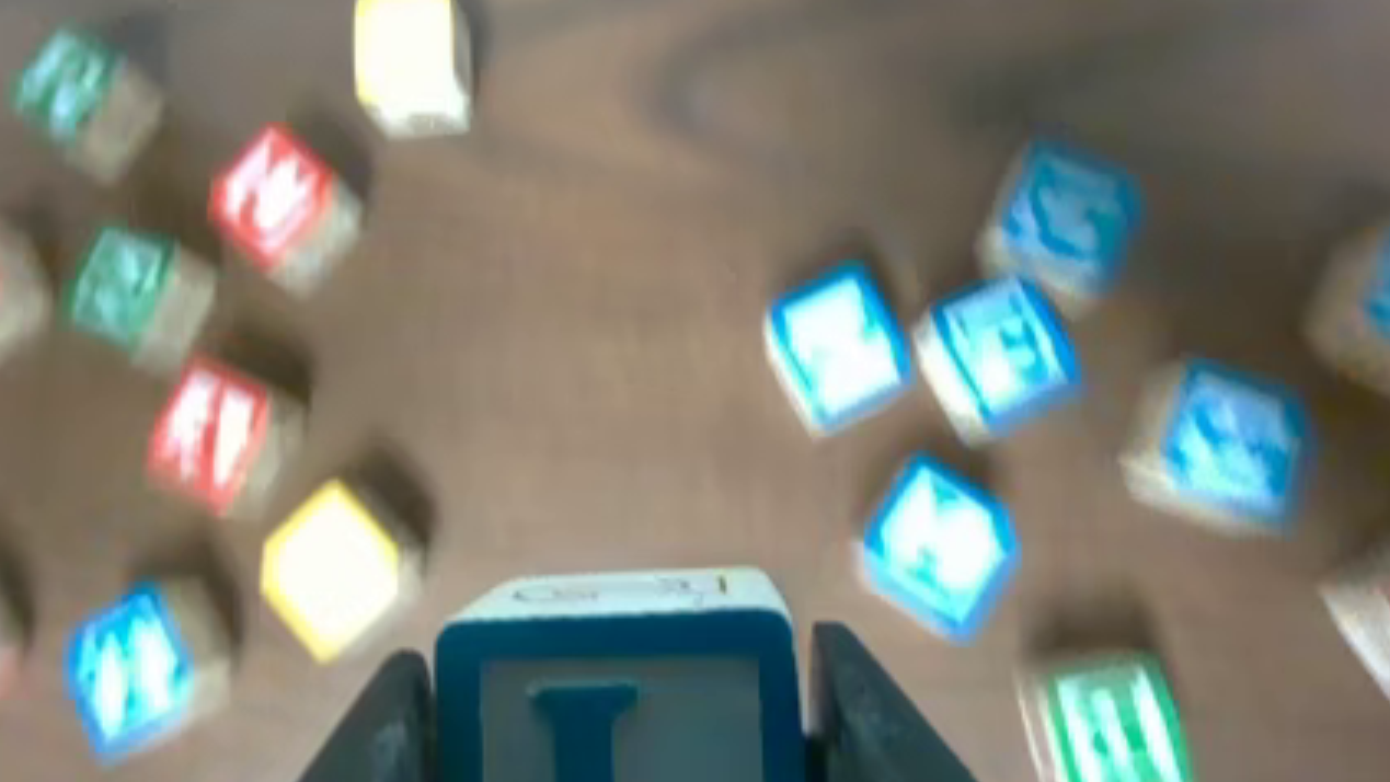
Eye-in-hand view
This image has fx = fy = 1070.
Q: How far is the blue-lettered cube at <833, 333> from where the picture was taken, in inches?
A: ~11.6 inches
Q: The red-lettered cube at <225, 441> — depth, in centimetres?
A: ~30.9 centimetres
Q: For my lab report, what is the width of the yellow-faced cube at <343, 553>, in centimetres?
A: ~3.9 centimetres
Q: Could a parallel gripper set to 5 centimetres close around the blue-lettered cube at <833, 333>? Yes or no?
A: yes
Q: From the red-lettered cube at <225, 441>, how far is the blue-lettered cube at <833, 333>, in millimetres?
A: ~176 millimetres
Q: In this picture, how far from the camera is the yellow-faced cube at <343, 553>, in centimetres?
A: ~29.8 centimetres
